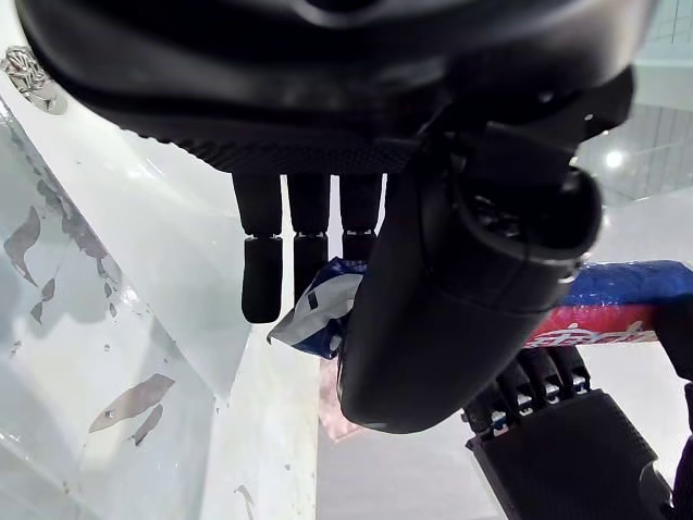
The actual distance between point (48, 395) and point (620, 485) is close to 253 mm.
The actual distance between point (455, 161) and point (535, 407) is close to 181 mm.
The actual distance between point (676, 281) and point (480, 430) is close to 123 mm.
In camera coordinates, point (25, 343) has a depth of 128 mm.
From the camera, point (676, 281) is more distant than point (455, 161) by 59 mm.
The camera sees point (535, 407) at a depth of 175 mm.
